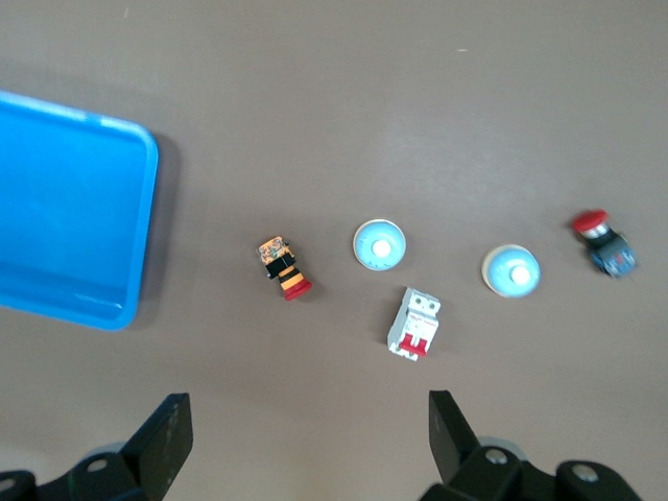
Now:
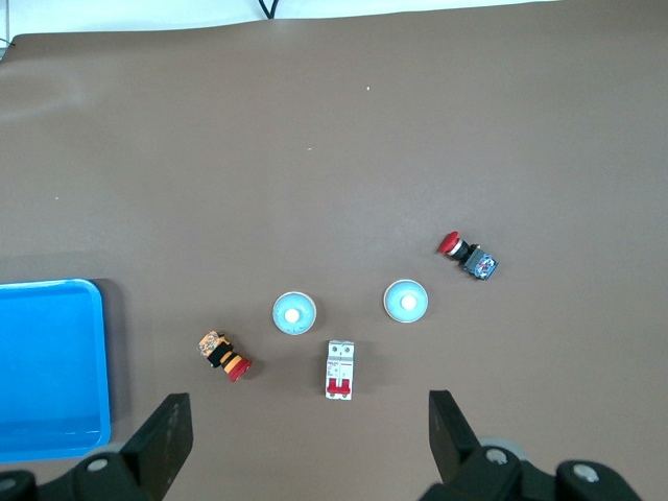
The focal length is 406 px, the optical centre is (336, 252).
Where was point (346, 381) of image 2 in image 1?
[423, 342]
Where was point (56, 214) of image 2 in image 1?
[123, 35]
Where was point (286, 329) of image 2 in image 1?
[367, 261]
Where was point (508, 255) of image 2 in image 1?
[649, 257]
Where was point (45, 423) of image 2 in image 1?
[62, 279]
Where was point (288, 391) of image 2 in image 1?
[342, 328]
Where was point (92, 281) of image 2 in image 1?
[151, 134]
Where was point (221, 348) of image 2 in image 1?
[285, 259]
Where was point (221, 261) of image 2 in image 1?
[311, 157]
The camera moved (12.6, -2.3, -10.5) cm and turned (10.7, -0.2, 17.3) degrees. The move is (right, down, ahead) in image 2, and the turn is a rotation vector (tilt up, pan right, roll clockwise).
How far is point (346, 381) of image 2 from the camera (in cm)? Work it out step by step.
In image 1: (423, 342)
Lens distortion: small
With the camera's turn undone = (423, 342) rotated by (-10.7, 0.2, -17.3) degrees = (465, 392)
Shift in x = 465 - 346 = 119 px
Pixels from centre = 465 - 336 = 129 px
Depth = (focal length * move right - pixels from centre * move ahead) / shift = (406 * 12.6 - 129 * (-10.5)) / 119 = (5115.6 - (-1354.5)) / 119 = 6470.1 / 119 = 54.4 cm
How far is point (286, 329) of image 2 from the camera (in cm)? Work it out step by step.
In image 1: (367, 261)
Lens distortion: small
With the camera's turn undone = (367, 261) rotated by (-10.7, 0.2, -17.3) degrees = (382, 327)
Shift in x = 382 - 286 = 96 px
Pixels from centre = 382 - 336 = 46 px
Depth = (focal length * move right - pixels from centre * move ahead) / shift = (406 * 12.6 - 46 * (-10.5)) / 96 = (5115.6 - (-483)) / 96 = 5598.6 / 96 = 58.3 cm
